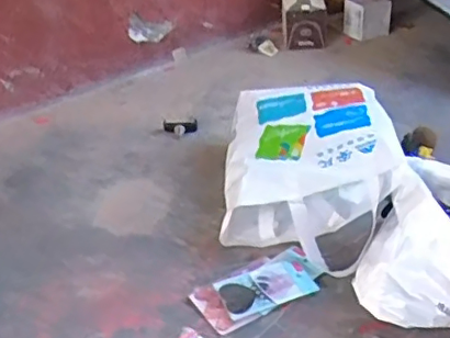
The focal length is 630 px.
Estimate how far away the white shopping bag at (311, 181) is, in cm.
104.4
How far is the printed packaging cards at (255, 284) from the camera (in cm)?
90.0
